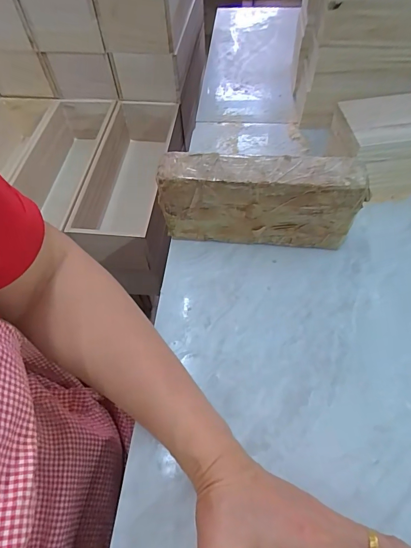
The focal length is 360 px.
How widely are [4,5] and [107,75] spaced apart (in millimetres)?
183

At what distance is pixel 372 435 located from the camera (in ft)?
1.04

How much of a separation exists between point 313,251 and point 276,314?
0.10 meters

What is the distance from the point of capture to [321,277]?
0.41 meters

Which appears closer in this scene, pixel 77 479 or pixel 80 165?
pixel 77 479

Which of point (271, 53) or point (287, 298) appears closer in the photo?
point (287, 298)

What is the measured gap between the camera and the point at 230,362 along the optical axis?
0.36 m

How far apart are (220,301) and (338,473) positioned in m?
0.19

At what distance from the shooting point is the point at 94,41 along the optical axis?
62.3cm

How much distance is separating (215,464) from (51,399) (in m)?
0.18

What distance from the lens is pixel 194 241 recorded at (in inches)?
17.35

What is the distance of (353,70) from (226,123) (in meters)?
0.19

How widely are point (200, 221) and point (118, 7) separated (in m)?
0.43

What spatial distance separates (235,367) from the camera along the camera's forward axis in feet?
1.17

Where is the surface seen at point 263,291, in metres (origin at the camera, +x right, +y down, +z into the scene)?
(0.066, 0.019, 0.403)

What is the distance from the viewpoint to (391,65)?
463mm

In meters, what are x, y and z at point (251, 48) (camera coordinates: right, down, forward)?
(0.088, -0.435, 0.690)

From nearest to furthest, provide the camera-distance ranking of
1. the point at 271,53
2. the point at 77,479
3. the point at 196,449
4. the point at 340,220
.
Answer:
1. the point at 196,449
2. the point at 77,479
3. the point at 340,220
4. the point at 271,53

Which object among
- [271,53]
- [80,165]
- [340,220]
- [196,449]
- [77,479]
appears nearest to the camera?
[196,449]

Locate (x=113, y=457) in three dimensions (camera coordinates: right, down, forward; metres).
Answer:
(-0.094, 0.187, 0.364)

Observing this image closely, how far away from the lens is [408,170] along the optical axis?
445 millimetres

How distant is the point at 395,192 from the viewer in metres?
0.46
